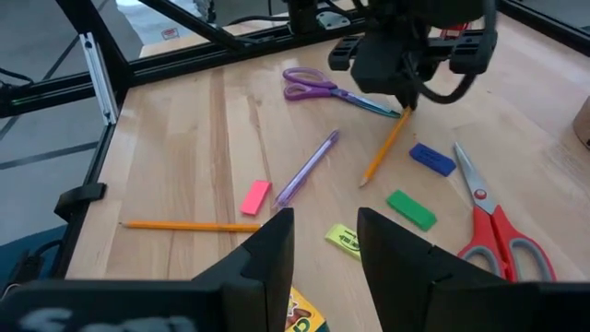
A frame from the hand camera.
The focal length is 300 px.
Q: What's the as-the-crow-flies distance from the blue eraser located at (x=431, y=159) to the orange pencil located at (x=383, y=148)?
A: 5.5 centimeters.
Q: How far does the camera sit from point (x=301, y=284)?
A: 26.8 centimeters.
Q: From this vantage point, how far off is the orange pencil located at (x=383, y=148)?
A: 35.9 centimeters.
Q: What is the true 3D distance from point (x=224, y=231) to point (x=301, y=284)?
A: 10.2 centimeters.
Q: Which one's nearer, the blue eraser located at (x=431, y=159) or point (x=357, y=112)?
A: The blue eraser located at (x=431, y=159).
